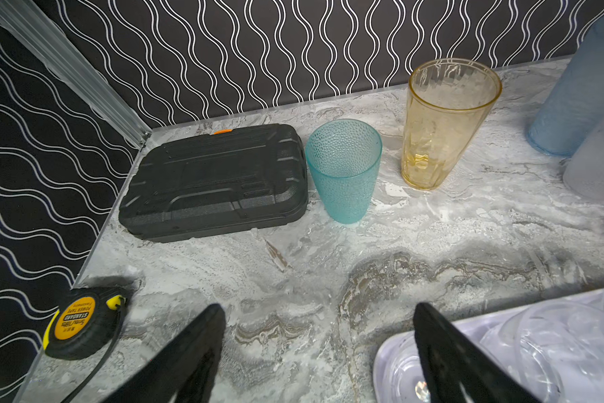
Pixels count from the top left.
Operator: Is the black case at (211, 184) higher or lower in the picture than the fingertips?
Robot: Higher
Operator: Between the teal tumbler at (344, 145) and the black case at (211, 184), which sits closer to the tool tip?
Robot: The teal tumbler
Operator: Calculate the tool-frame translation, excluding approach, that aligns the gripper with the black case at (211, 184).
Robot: 14.2 cm left; 4.2 cm down
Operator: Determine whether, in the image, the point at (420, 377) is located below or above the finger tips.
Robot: Below
